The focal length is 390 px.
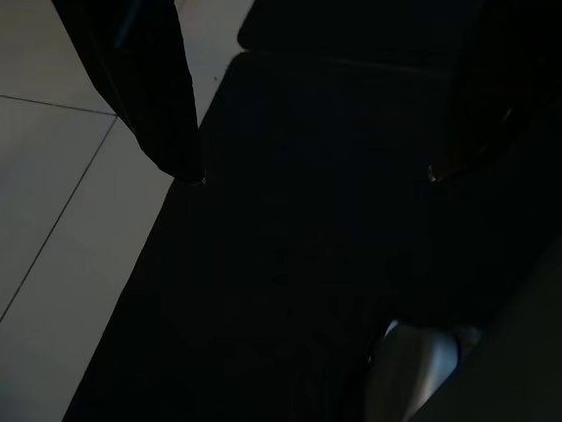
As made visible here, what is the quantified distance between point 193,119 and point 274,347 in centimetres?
44.2

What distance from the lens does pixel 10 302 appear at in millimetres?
591

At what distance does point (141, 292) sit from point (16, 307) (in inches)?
8.11

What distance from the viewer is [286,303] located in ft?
1.690

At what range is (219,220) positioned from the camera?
1.931ft

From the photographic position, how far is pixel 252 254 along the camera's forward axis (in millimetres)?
555

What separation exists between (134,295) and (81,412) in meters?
0.161

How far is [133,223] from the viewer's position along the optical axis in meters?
0.617

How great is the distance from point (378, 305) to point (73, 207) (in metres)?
0.520

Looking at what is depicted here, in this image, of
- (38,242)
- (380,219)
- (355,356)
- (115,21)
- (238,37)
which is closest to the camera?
(115,21)

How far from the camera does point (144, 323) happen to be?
1.758 ft

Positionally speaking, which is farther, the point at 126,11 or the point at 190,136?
the point at 190,136

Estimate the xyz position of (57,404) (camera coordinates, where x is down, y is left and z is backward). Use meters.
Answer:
(0.258, 0.298, -0.507)

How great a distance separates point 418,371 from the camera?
24.0cm

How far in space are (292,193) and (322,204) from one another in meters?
0.049

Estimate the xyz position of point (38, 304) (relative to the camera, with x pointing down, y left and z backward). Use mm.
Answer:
(142, 366, -581)

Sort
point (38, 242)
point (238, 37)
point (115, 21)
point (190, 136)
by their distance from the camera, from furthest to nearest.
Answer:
point (238, 37), point (38, 242), point (190, 136), point (115, 21)

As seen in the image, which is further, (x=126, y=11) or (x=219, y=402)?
(x=219, y=402)

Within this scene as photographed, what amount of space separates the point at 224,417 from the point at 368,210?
0.333 m

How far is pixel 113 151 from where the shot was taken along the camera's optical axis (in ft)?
2.287

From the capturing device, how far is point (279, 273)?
1.757ft

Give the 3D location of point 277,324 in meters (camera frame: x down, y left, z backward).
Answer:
(0.149, 0.004, -0.505)

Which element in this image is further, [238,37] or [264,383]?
[238,37]
